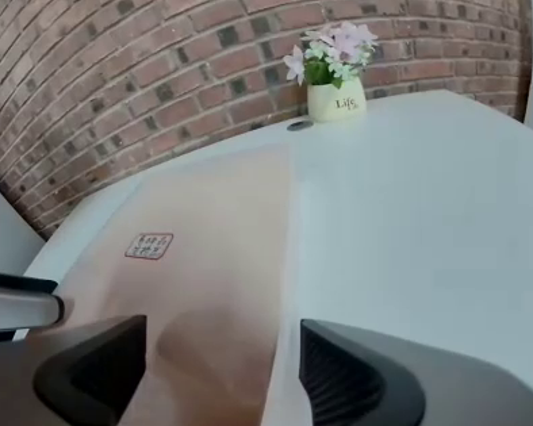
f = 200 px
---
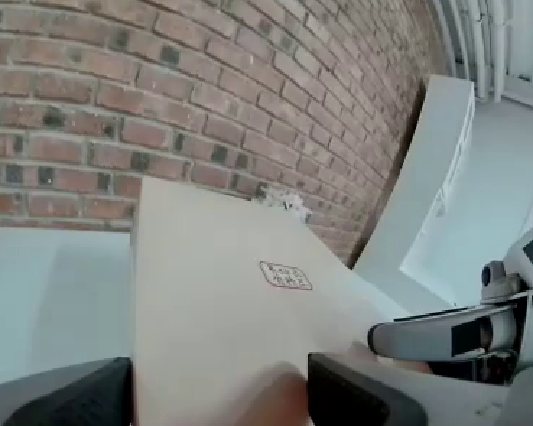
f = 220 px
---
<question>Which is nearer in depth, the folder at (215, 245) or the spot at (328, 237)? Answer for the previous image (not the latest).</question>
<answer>Closer: the folder at (215, 245)</answer>
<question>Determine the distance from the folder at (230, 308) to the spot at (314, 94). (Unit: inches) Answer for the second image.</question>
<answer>Best guess: 29.0 inches.</answer>
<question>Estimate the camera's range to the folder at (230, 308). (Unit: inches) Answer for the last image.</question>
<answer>Maybe 4.2 inches.</answer>
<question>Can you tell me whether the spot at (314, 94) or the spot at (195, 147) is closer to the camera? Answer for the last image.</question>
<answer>It looks like the spot at (195, 147) is nearer.</answer>
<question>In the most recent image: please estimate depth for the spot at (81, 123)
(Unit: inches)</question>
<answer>Roughly 12.4 inches from the viewpoint.</answer>
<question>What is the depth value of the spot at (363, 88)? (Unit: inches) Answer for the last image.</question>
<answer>Close to 33.1 inches.</answer>
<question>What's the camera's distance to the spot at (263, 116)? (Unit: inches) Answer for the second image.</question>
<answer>23.3 inches, roughly.</answer>
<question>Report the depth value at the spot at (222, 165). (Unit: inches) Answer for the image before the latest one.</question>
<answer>About 7.2 inches.</answer>
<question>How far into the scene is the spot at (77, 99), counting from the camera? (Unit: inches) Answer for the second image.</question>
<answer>Maybe 11.6 inches.</answer>
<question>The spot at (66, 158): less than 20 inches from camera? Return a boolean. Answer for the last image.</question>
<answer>True</answer>
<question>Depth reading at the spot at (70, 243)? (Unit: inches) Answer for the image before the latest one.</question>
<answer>Roughly 12.6 inches.</answer>
